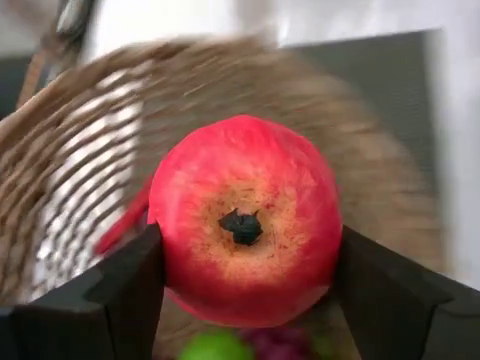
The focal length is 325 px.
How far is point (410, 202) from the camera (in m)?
0.163
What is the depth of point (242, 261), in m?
0.092
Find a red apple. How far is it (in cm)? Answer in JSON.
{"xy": [244, 217], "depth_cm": 9.1}
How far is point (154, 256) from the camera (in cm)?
8.7
